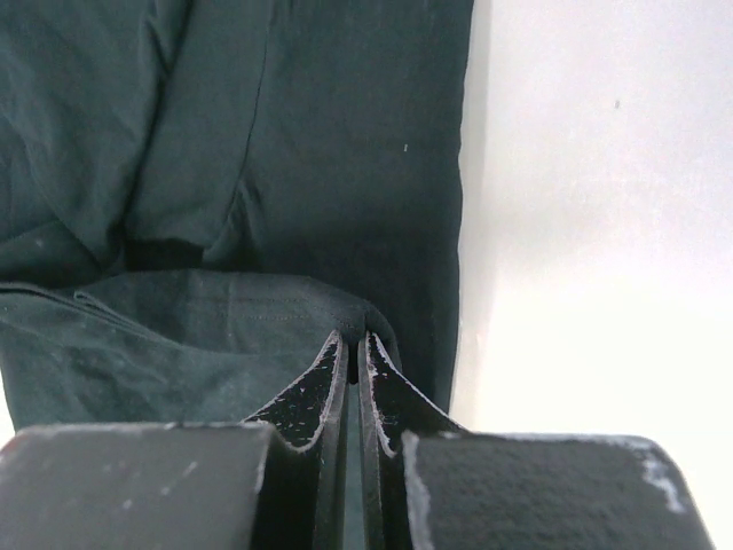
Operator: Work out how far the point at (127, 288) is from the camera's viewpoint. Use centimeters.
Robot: 20.3 cm
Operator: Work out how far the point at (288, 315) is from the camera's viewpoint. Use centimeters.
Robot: 18.4 cm
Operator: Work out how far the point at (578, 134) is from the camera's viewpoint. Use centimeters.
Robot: 16.2 cm
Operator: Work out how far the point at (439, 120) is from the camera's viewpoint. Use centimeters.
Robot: 17.1 cm
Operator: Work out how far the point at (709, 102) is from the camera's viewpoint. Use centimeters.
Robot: 14.9 cm
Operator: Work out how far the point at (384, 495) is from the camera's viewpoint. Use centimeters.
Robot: 5.2 cm
